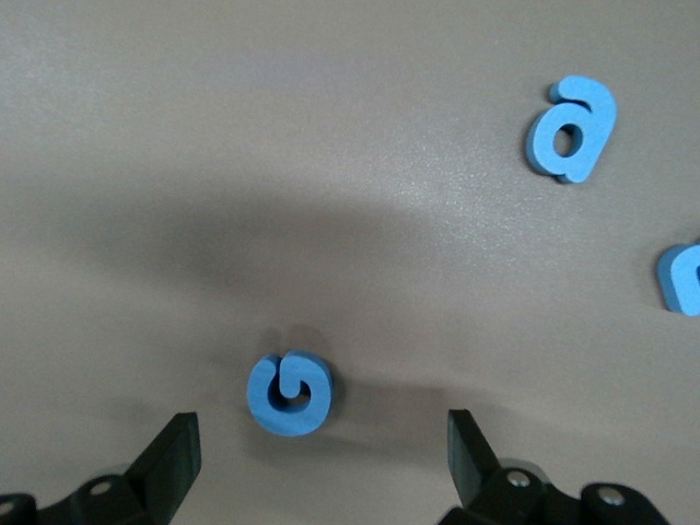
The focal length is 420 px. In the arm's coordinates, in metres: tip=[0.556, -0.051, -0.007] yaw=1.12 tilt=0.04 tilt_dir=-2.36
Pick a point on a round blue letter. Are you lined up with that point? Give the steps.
Round blue letter: pixel (289, 392)
Going straight down, the gripper lands at: (324, 418)
Error right in the picture: about -0.011 m
Error up in the picture: about 0.014 m
Picture right, in the arm's axes = (cos(yaw), sin(yaw)) = (cos(1.12), sin(1.12)) = (0.436, 0.900)
Picture up, in the arm's axes = (-sin(yaw), cos(yaw)) = (-0.900, 0.436)
Move = error right * picture right + error up * picture up = -0.011 * (0.436, 0.900) + 0.014 * (-0.900, 0.436) = (-0.017, -0.004) m
Target = tip + move = (0.556, -0.051) + (-0.017, -0.004) = (0.539, -0.055) m
Length of the move = sqrt((-0.017)^2 + (-0.004)^2) = 0.017 m
Lined up (within 0.02 m)? 0.017 < 0.02, so yes
